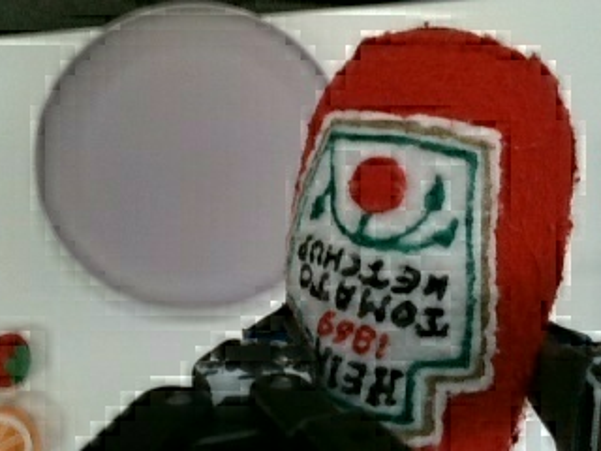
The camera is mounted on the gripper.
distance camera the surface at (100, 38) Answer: around 43.2 cm
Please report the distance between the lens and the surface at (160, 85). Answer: around 44.1 cm
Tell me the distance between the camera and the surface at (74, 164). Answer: around 44.8 cm
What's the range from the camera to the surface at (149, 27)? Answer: around 43.2 cm
